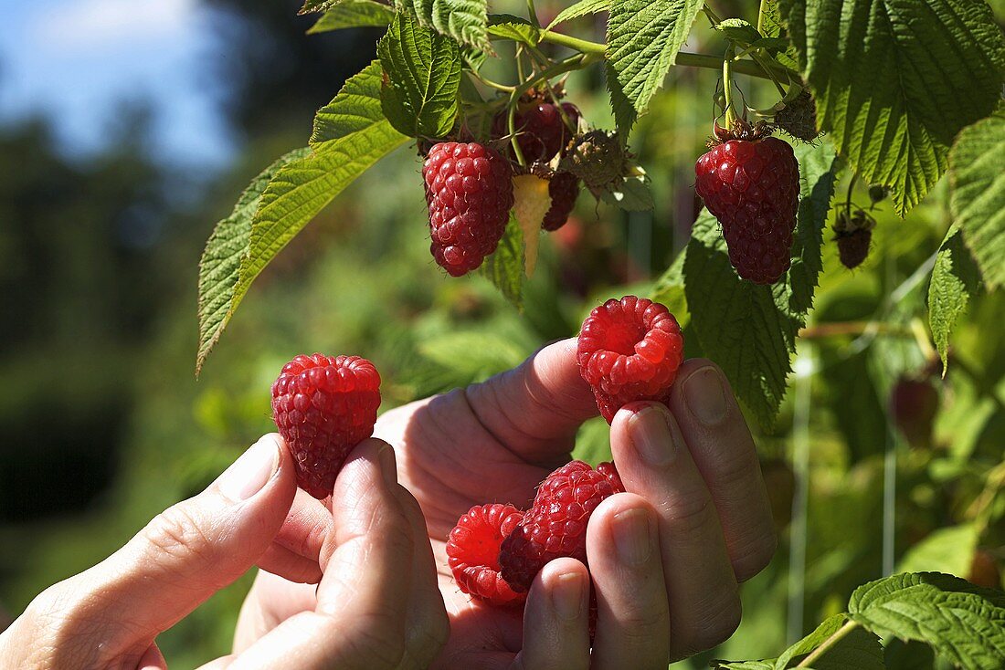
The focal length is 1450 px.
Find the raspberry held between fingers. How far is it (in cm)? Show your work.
Pixel: (324, 413)
Edge pixels: (309, 492), (335, 357)
Size in pixels = √((335 − 309)² + (492 − 357)²) = 137 px
True size ≈ 2.5 cm
Distance = focal length × true size / size in pixels = 1450 × 2.5 / 137 = 26.5 cm
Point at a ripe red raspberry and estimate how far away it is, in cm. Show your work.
Pixel: (751, 199)
Edge pixels: (736, 127), (769, 283)
Size in pixels = √((769 − 736)² + (283 − 127)²) = 159 px
True size ≈ 2.7 cm
Distance = focal length × true size / size in pixels = 1450 × 2.7 / 159 = 24.6 cm
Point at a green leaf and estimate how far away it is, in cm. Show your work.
Pixel: (754, 308)
Edge pixels: (730, 382), (808, 147)
Size in pixels = √((808 − 730)² + (382 − 147)²) = 248 px
True size ≈ 4.6 cm
Distance = focal length × true size / size in pixels = 1450 × 4.6 / 248 = 26.9 cm
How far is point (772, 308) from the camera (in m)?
0.266
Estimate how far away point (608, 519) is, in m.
0.249
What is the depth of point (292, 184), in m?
0.263
